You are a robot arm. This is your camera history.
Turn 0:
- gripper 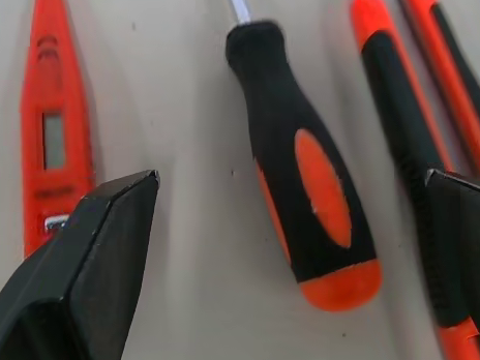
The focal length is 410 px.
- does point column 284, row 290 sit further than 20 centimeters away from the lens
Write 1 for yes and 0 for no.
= 0
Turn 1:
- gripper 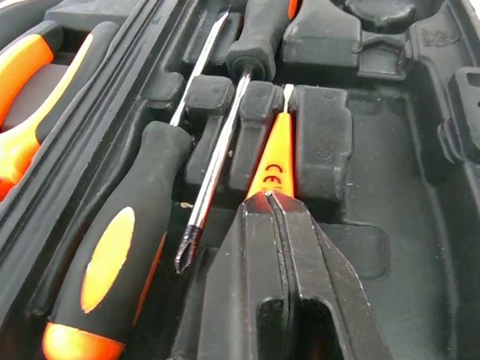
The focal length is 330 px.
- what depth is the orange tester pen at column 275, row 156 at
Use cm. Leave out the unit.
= 11.4
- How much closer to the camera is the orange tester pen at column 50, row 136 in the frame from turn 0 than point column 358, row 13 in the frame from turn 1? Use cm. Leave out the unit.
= 4.8
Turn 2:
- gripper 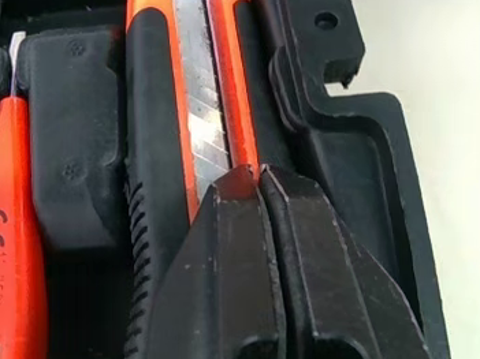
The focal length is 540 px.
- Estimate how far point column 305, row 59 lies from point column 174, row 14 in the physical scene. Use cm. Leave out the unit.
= 3.0
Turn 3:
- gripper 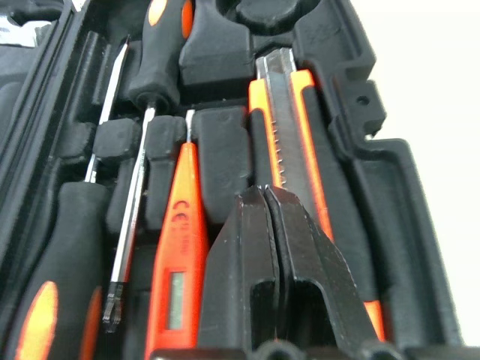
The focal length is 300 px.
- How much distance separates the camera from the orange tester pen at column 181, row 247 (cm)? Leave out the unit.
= 9.6
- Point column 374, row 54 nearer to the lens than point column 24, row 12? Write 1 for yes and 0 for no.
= 1
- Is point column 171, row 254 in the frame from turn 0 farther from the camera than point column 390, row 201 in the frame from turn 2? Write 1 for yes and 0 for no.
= 1
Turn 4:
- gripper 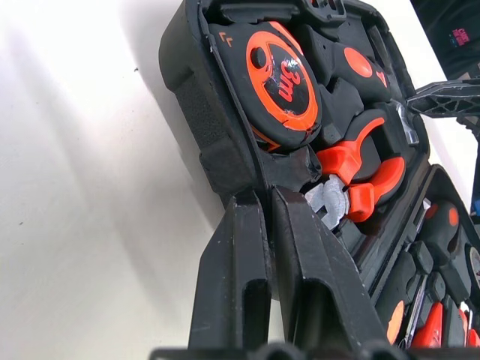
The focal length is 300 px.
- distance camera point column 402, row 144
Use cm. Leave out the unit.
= 20.3
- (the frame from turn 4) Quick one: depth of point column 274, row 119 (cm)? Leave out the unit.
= 11.3
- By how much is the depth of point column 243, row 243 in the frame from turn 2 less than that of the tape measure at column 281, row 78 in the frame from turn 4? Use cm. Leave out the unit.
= 5.2
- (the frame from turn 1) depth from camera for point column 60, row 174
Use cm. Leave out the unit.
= 10.7
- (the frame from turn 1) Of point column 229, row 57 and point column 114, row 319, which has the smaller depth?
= point column 114, row 319
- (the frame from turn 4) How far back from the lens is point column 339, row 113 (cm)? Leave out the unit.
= 15.8
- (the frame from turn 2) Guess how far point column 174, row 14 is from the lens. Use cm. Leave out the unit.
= 11.4
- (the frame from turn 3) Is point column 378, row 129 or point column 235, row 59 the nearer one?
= point column 378, row 129
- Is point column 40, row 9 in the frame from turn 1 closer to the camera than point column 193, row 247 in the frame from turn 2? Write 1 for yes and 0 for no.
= 0
